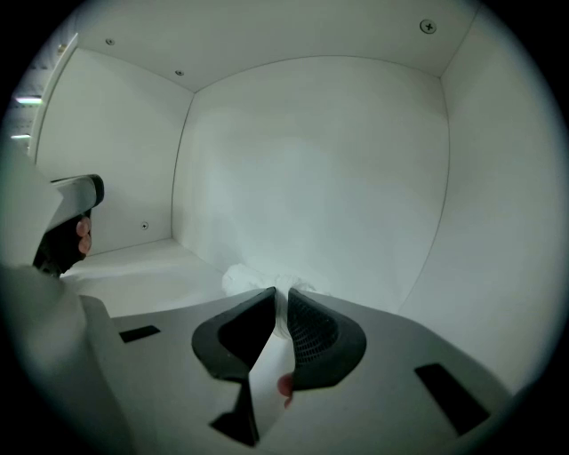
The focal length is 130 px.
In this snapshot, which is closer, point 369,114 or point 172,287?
point 369,114

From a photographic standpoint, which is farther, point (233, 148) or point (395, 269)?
point (233, 148)

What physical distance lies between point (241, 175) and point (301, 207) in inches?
3.24

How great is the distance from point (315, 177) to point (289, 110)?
8.1 cm

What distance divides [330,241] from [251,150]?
0.132 meters

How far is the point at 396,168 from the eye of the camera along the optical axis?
0.094 metres

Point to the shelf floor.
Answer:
(141,267)

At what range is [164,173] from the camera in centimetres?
18.9

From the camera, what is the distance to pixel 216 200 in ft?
0.557

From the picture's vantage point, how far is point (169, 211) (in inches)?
8.58

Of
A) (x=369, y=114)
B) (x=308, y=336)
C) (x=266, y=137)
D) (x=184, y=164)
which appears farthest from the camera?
(x=184, y=164)

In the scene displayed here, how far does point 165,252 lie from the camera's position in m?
0.191

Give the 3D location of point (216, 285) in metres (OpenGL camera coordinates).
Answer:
(-0.093, -0.082, -0.162)

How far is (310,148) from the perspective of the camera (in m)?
0.118

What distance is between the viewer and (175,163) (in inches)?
7.90

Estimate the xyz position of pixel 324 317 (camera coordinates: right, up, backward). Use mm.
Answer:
(23, -52, -65)

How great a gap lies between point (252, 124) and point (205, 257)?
0.202 m

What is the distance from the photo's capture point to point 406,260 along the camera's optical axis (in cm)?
9.9
